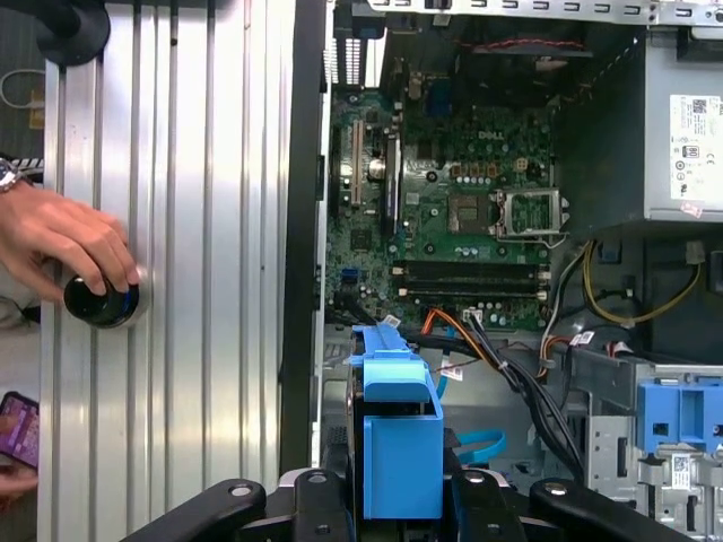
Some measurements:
Is it the spot at (25, 427) or the spot at (273, 24) that's closer to the camera?
spot at (273, 24)
camera to the spot at (333, 89) distance pls
I need it in inches.
18.3
Estimate, in the real 3D scene, the distance from the spot at (273, 24) to the spot at (19, 69). I need it in inches.
51.8
How far is the spot at (391, 166) from the spot at (552, 368) in inches?
9.9
please estimate depth for the spot at (19, 69)
I need it in inches.
53.0
Need the farther of the spot at (36, 90) and the spot at (552, 368) from the camera.
spot at (36, 90)
Give the depth of the spot at (391, 166) relative to the camera. I need it in inches.
15.6
